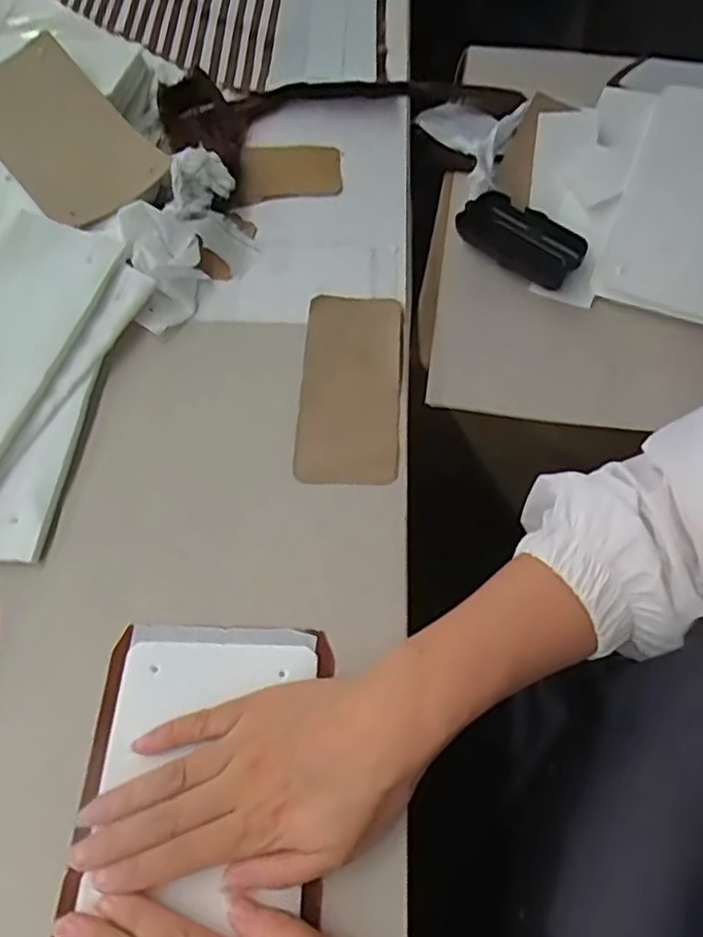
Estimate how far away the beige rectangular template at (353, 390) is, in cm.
48.6
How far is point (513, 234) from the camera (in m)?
0.56
